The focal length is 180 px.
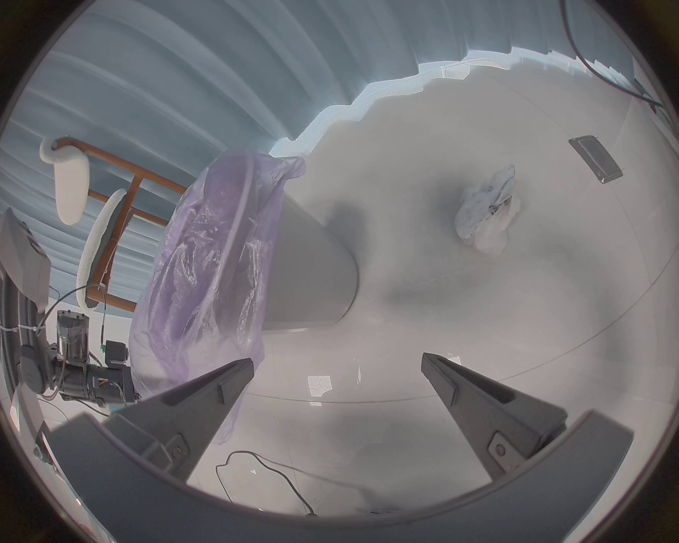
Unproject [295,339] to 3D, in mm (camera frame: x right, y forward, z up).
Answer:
(-88, 355, -139)

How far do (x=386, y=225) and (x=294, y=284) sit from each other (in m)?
0.211

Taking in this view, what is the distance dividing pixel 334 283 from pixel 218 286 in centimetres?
16.8

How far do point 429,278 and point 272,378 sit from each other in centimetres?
38.0

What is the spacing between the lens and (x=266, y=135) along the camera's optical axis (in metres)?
0.558

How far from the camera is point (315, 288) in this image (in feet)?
0.734

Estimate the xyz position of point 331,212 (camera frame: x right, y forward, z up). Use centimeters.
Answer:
(-1.6, 39.6, 13.1)

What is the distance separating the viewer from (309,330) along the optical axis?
13.57 inches

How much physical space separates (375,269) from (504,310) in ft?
0.684

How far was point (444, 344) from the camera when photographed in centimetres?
22.1

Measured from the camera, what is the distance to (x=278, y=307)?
0.182 meters

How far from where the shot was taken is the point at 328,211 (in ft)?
1.315

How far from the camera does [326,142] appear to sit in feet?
1.597

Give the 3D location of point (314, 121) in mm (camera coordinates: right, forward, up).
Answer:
(-85, 536, 535)

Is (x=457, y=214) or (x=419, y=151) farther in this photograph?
(x=419, y=151)

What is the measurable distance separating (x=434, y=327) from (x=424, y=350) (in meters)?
0.036

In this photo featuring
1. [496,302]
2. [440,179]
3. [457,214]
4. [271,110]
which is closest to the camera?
[496,302]

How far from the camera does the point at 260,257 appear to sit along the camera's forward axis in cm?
11.8

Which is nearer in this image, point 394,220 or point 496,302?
point 496,302

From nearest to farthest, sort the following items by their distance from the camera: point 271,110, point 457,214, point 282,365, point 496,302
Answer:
point 496,302, point 457,214, point 282,365, point 271,110

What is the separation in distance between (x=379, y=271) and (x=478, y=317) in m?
0.169

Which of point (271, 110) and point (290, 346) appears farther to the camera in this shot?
point (271, 110)

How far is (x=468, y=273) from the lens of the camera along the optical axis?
0.758 feet
